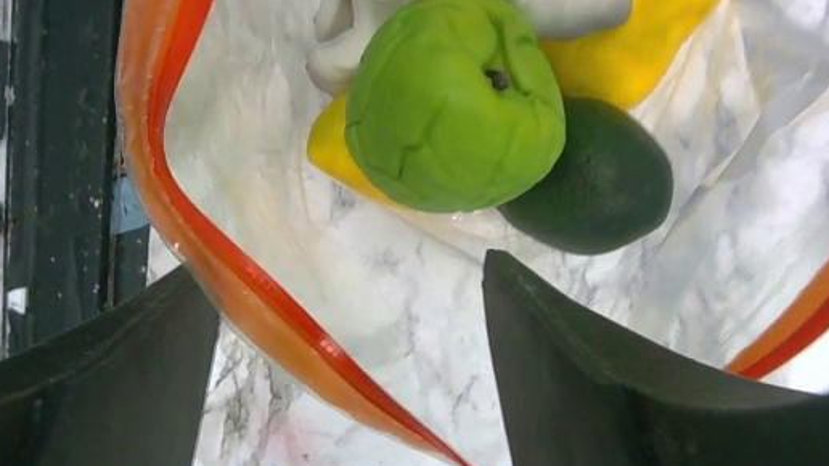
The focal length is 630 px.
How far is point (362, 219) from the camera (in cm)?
35.2
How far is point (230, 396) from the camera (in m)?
0.375
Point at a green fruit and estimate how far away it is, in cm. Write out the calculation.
Location: (455, 110)
Edges: (349, 101), (561, 101)
Size in the image = 561 - 349 = 212 px
Actual size: about 6.2 cm
Depth = focal length * actual size / size in the image = 630 * 6.2 / 212 = 18.4 cm
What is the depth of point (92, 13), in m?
0.358
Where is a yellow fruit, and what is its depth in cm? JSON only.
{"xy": [616, 66], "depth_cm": 22.2}
